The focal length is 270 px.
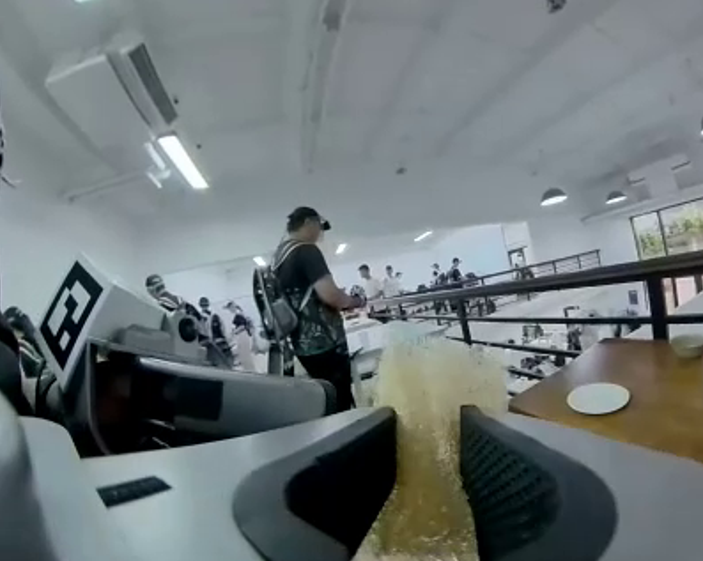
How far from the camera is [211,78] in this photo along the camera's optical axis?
97.70 inches

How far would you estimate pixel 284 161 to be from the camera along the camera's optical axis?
4252mm

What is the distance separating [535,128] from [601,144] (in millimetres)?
1830

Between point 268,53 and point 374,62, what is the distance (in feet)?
3.943

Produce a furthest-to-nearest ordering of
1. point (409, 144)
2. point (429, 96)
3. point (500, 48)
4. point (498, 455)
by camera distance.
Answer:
point (409, 144) > point (429, 96) > point (500, 48) > point (498, 455)

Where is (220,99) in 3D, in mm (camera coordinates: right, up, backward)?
(-1641, 2058, -2801)

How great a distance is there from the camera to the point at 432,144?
4.282 meters

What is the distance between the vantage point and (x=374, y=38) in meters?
2.310

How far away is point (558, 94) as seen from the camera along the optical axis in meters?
2.769

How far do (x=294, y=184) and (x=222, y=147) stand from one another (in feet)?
4.706

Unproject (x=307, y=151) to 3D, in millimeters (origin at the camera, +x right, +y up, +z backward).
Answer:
(-759, 2006, -4068)

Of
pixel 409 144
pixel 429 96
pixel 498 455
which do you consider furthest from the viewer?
pixel 409 144

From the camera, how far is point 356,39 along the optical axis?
2329 millimetres

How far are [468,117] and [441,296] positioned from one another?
3223mm

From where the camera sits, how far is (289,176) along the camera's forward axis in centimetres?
470.5

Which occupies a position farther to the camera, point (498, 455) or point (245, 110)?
point (245, 110)

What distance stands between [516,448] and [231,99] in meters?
3.845

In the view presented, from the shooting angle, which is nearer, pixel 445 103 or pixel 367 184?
pixel 445 103

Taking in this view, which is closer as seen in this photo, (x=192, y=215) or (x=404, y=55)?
(x=404, y=55)

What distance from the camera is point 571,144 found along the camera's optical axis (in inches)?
150.52

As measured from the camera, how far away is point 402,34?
7.432 ft

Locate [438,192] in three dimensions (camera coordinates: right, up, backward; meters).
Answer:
(1.634, 1.746, -4.858)

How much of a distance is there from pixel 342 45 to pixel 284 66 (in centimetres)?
66.0
